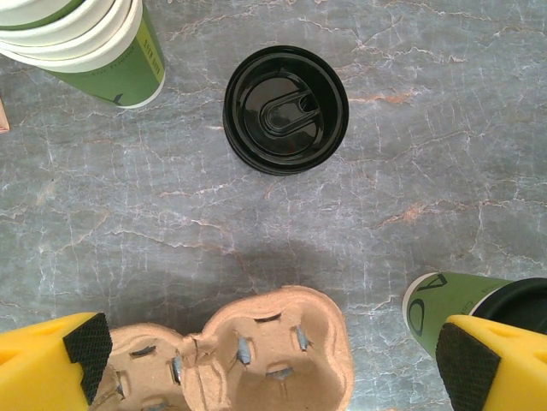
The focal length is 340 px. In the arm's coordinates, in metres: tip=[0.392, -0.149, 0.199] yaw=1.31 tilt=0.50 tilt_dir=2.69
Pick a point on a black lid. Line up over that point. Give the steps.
Black lid: pixel (285, 102)
Spot straight below the gripper: (252, 256)
Offset right in the picture ≈ 0.025 m
Offset up in the picture ≈ 0.119 m
Picture right, in the arm's axes = (cos(yaw), sin(yaw)) = (cos(1.31), sin(1.31)) = (0.258, 0.966)
Picture up, in the arm's axes = (-sin(yaw), cos(yaw)) = (-0.966, 0.258)
Move = offset right × picture right + offset up × picture up = 0.025 × (0.258, 0.966) + 0.119 × (-0.966, 0.258) = (-0.109, 0.055) m
Target = tip + move = (0.392, -0.149) + (-0.109, 0.055) = (0.283, -0.094) m
Distance to move = √((-0.109)² + 0.055²) = 0.122 m
Lined up before moving (within 0.02 m)? 0.122 ≥ 0.02, so no
